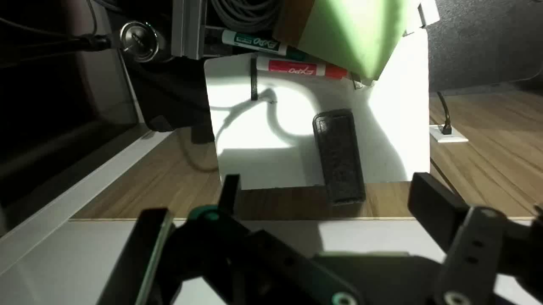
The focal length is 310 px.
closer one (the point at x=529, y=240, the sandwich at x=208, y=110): Sandwich not found.
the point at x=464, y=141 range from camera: 918 millimetres.
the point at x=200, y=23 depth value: 403 millimetres.
